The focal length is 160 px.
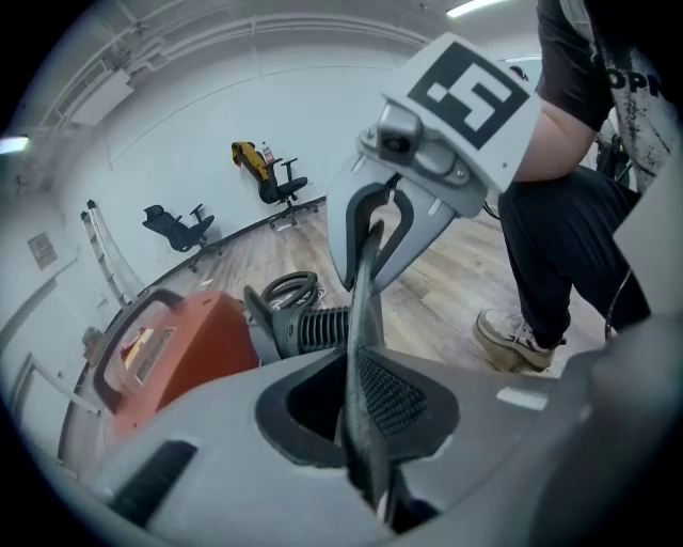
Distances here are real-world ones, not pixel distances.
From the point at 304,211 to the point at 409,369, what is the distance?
2728 millimetres

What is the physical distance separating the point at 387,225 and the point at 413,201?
1298mm

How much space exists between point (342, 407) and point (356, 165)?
0.569ft

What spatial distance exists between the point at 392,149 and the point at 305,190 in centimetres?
294.1

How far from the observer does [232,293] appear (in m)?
1.03

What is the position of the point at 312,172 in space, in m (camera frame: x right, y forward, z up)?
(-0.577, 2.479, 1.707)

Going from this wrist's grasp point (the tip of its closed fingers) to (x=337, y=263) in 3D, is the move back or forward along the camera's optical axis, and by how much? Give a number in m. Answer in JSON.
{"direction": "forward", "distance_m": 0.034}

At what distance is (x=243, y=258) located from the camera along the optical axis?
5.039 ft

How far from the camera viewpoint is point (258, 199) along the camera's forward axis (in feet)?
7.74

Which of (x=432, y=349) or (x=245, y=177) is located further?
(x=245, y=177)

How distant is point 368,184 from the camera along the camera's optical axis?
0.12 meters

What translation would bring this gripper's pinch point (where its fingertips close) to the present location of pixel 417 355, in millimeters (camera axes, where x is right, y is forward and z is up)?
(224, 352, -215)

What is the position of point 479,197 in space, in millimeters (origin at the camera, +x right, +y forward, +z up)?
(97, 91, 54)

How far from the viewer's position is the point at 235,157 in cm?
171.0

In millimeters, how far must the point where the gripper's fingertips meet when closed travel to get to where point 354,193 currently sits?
116

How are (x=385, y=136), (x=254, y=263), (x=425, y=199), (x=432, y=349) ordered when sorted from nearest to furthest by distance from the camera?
(x=385, y=136)
(x=425, y=199)
(x=432, y=349)
(x=254, y=263)

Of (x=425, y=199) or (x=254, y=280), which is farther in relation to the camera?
(x=254, y=280)

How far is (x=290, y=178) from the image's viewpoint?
2.26m

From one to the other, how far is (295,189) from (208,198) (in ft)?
4.83

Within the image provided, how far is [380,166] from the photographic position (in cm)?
11.0

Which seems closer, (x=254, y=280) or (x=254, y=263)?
(x=254, y=280)

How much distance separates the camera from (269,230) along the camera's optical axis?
2.14m

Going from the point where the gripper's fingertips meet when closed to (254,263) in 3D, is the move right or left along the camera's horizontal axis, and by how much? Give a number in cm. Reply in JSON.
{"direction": "left", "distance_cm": 83.2}

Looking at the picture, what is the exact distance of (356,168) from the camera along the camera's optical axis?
0.12 m

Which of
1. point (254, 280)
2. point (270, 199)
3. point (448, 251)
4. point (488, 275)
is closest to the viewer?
point (488, 275)

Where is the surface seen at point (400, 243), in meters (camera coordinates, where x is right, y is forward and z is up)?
(0.044, 0.123, 0.023)

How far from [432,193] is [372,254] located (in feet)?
0.23
